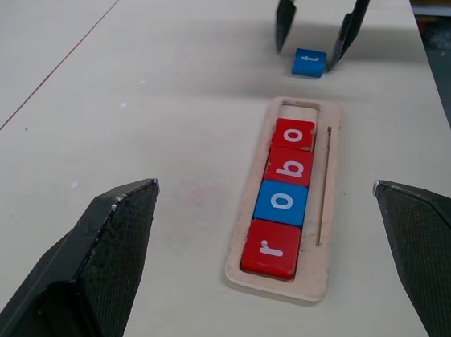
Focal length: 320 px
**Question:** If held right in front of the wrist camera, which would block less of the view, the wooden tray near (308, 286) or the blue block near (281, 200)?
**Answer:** the blue block

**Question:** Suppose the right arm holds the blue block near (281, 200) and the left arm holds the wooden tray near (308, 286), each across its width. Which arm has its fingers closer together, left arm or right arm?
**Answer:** right arm

